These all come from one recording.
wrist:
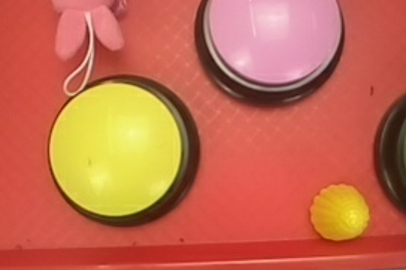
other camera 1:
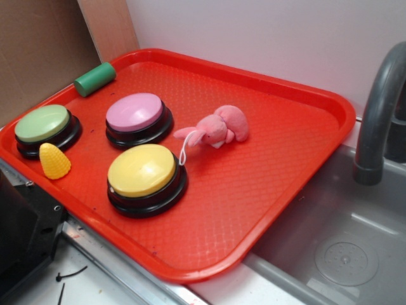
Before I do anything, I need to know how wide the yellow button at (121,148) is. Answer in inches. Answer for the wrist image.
2.8 in
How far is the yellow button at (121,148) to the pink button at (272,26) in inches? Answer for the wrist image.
4.0 in
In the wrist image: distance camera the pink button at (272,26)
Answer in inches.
10.4 in
